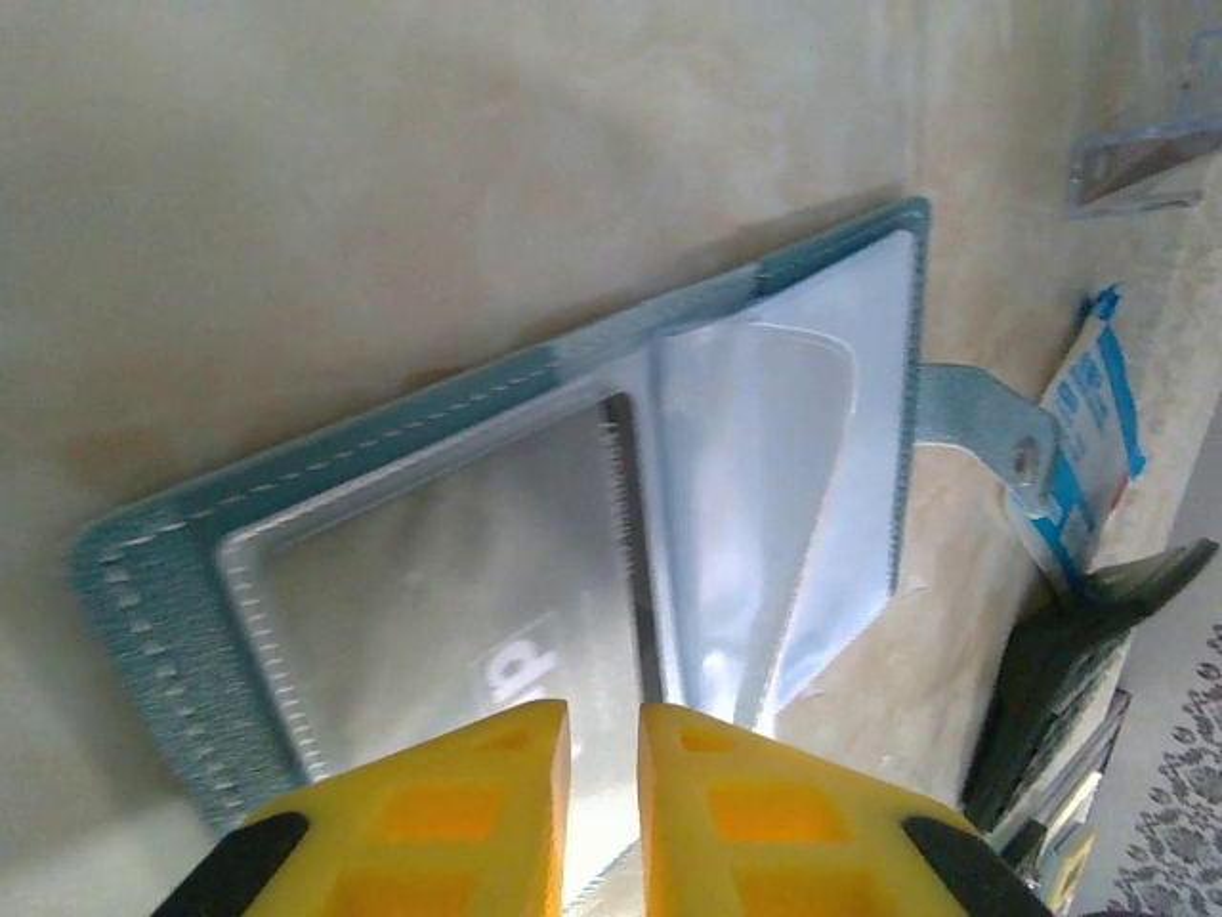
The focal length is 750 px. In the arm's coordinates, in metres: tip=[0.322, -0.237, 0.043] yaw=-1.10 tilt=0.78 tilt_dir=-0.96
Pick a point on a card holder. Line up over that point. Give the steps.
Card holder: pixel (478, 574)
Where the gripper would land: (504, 668)
Offset right in the image: about -0.004 m
Offset up in the image: about 0.017 m
Image right, in the arm's axes = (cos(yaw), sin(yaw)) = (cos(-1.10), sin(-1.10)) = (0.454, -0.891)
Image up, in the arm's axes = (-sin(yaw), cos(yaw)) = (0.891, 0.454)
Move = offset right * image right + offset up * image up = -0.004 * (0.454, -0.891) + 0.017 * (0.891, 0.454) = (0.013, 0.011) m
Goal = tip + move = (0.322, -0.237) + (0.013, 0.011) = (0.335, -0.226) m
Distance to move = sqrt(0.013^2 + 0.011^2) = 0.017 m
Lined up before moving (within 0.02 m)? 0.017 < 0.02, so yes
